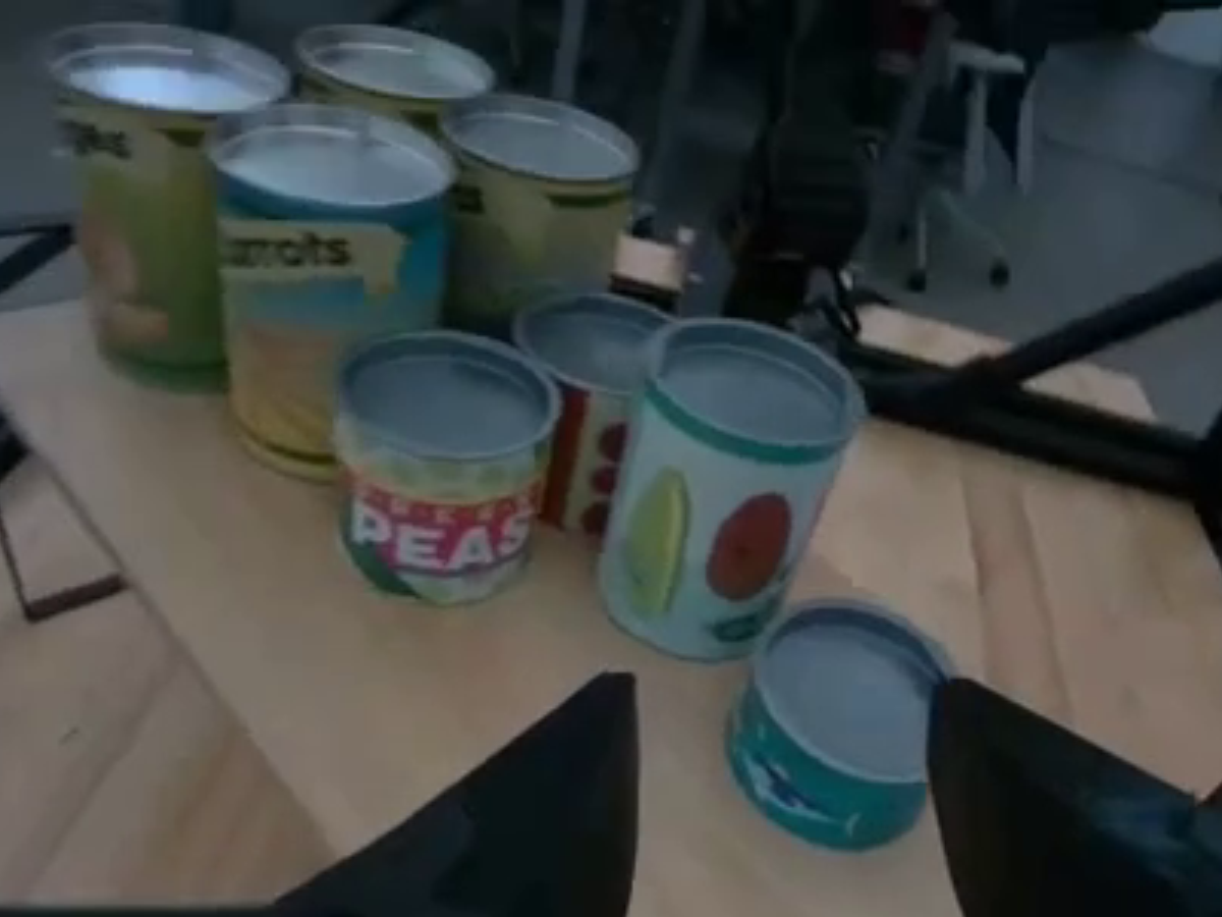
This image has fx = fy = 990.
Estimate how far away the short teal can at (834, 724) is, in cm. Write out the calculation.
Physical size ~ 7.2 cm
Opposite edges: (808, 841), (863, 599)
Size in pixels = sqrt((863 - 808)**2 + (841 - 599)**2) = 248 px
Distance from the camera = focal length * physical size / size in pixels = 990 * 7.2 / 248 = 28.7 cm
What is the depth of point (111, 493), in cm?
29.6
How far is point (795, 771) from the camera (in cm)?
25.5
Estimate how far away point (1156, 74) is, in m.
5.182
